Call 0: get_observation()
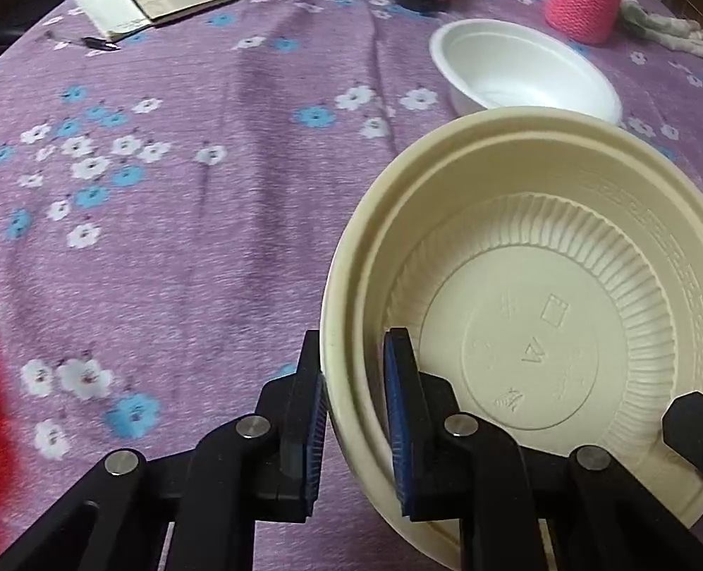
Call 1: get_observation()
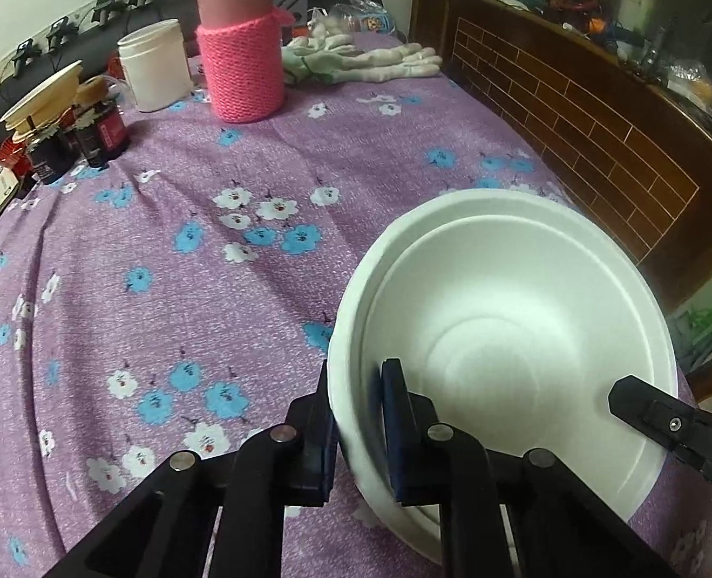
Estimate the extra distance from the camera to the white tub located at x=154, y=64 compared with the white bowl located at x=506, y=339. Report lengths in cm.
11.6 centimeters
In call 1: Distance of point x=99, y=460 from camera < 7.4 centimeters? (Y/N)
N
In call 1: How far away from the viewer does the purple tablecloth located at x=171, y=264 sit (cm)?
19.5 centimeters
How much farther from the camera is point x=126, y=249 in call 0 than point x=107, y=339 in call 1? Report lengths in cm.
4.3 centimeters
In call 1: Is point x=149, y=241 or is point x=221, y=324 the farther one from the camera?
point x=149, y=241
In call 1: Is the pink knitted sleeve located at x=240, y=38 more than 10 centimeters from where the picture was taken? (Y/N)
Y
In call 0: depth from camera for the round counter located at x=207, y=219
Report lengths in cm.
22.0 centimeters
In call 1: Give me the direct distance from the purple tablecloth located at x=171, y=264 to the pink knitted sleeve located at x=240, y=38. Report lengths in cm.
19.7 centimeters
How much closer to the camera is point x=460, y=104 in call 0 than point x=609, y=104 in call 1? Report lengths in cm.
26.0 centimeters
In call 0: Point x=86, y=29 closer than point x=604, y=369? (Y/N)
N
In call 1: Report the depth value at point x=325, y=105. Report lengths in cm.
29.4 centimeters
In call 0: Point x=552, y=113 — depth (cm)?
12.9 centimeters
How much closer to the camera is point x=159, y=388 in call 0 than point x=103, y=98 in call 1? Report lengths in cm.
5.2 centimeters
